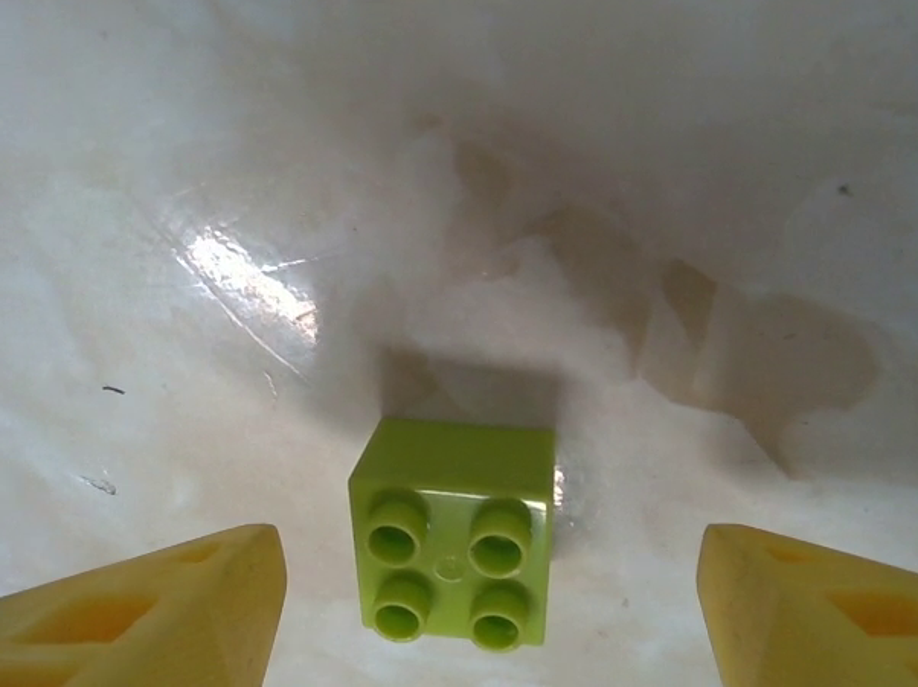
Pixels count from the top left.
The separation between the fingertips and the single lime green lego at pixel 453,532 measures 0.7 cm.
